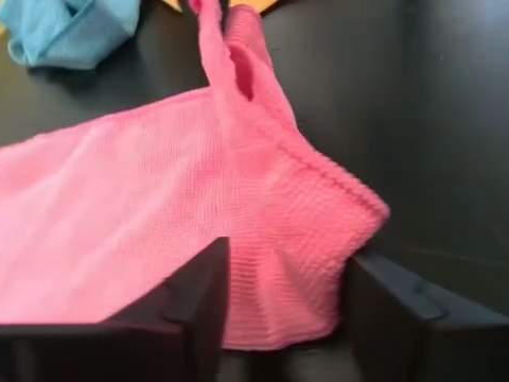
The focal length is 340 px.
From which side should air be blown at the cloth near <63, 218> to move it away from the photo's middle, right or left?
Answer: right
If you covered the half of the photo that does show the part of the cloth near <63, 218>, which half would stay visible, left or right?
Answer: right
